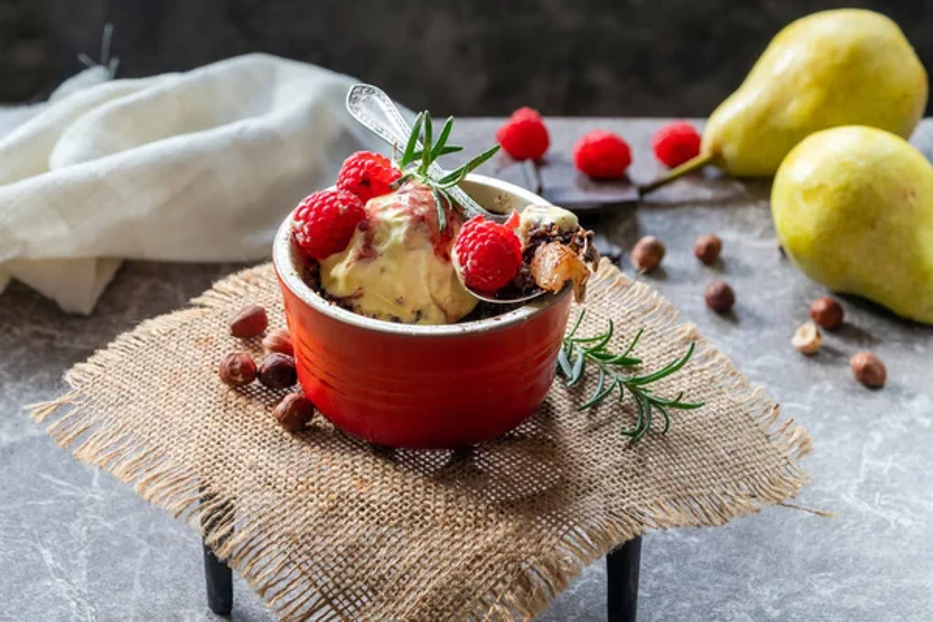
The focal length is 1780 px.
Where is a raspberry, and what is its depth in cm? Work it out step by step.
Position in the image: (487, 254)
Edge pixels: (476, 216), (496, 290)
Size in pixels = √((496 - 476)² + (290 - 216)²) = 77 px
Real size ≈ 2.2 cm
Depth = focal length × real size / size in pixels = 1780 × 2.2 / 77 = 50.9 cm
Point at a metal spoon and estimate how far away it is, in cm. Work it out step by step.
Position in the image: (398, 137)
Edge pixels: (356, 84), (524, 300)
Size in pixels = √((524 - 356)² + (300 - 84)²) = 274 px
Real size ≈ 8.9 cm
Depth = focal length × real size / size in pixels = 1780 × 8.9 / 274 = 57.8 cm
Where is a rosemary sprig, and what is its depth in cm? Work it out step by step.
Position in the image: (619, 380)
Edge pixels: (563, 342), (692, 409)
Size in pixels = √((692 - 563)² + (409 - 342)²) = 145 px
Real size ≈ 4.7 cm
Depth = focal length × real size / size in pixels = 1780 × 4.7 / 145 = 57.7 cm
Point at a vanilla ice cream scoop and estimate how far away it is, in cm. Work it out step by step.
Position in the image: (400, 263)
Edge pixels: (353, 310), (454, 210)
Size in pixels = √((454 - 353)² + (310 - 210)²) = 142 px
Real size ≈ 4.2 cm
Depth = focal length × real size / size in pixels = 1780 × 4.2 / 142 = 52.6 cm
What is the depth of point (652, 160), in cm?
83.6
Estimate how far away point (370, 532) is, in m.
0.519
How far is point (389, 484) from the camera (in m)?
0.532
